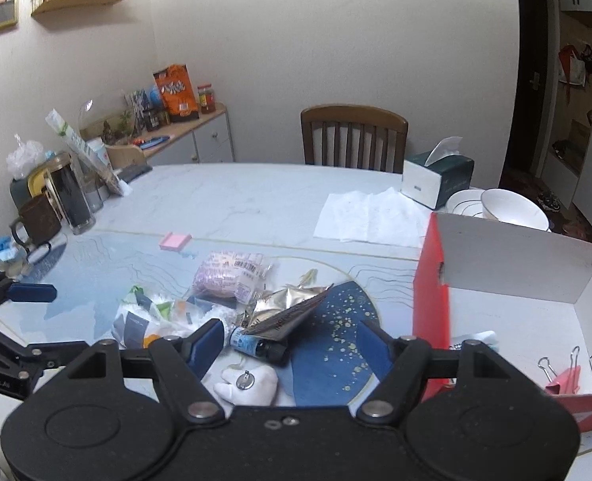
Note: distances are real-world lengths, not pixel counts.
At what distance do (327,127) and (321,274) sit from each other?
38.34 inches

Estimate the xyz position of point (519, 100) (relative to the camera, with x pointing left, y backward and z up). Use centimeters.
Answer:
(-209.7, -194.9, 134.8)

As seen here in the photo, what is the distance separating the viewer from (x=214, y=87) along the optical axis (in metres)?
1.203

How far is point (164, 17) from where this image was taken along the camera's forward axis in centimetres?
100.2

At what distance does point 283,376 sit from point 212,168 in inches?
22.94

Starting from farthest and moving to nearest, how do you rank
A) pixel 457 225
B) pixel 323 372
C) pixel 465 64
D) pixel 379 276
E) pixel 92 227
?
pixel 465 64, pixel 92 227, pixel 379 276, pixel 457 225, pixel 323 372

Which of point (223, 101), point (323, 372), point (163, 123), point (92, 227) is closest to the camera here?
point (323, 372)

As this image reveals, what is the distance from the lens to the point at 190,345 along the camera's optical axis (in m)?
0.100

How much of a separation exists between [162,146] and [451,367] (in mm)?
993

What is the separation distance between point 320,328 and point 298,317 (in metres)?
0.052

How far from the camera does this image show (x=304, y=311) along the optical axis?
0.906ft

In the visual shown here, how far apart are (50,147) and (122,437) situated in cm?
97.7

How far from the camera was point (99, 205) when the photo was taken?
60.4cm

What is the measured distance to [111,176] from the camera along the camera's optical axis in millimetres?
625

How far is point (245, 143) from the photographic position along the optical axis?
134.8 cm

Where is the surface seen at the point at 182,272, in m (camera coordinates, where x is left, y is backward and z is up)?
(0.165, -0.405, -0.046)

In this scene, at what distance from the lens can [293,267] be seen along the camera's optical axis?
0.401 metres

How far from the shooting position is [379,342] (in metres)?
0.109

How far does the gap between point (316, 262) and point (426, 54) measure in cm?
104.0

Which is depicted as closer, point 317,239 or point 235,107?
point 317,239

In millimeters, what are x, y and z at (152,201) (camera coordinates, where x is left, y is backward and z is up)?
(317, -598, 89)

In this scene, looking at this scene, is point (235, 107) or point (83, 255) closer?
point (83, 255)

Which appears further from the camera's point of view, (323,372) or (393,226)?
(393,226)
